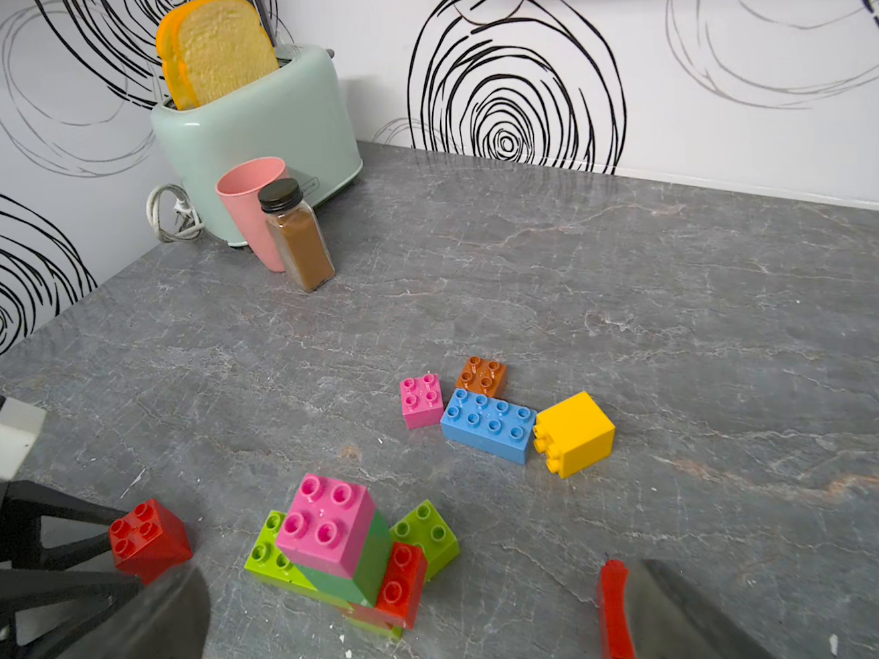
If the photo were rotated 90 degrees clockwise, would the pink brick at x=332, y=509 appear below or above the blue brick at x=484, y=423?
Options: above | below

above

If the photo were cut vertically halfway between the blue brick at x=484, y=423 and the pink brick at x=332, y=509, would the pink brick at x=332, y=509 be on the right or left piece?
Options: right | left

left

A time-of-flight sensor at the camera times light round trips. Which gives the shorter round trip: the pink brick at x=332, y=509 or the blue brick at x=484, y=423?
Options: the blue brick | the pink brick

the pink brick

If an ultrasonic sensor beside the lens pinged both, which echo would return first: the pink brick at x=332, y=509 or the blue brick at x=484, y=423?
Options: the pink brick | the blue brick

the pink brick

